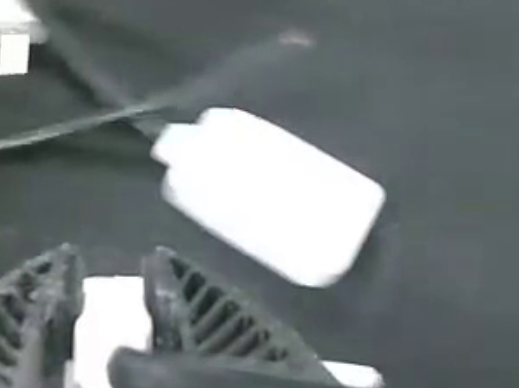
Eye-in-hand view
The actual length of the small white plastic block at (x=260, y=188) is close to 6 cm.
To fit around the small white plastic block at (x=260, y=188), the fingers should spread 3 cm.
Relative to the camera, the small white plastic block at (x=260, y=188) sits at a depth of 21 cm.
